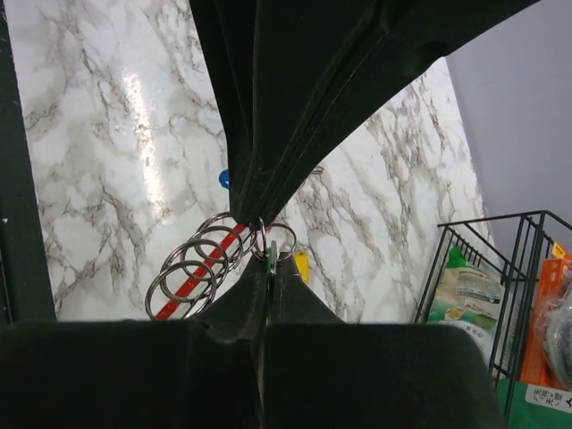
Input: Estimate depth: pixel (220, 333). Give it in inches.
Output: 2.8 inches
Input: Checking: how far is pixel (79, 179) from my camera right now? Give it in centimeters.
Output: 37.4 centimeters
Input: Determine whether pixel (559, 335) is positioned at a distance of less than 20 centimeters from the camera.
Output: no
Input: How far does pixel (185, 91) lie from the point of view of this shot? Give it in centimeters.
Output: 44.3 centimeters
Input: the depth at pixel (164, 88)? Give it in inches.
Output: 17.0 inches
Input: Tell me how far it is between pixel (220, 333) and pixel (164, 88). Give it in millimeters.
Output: 427 millimeters
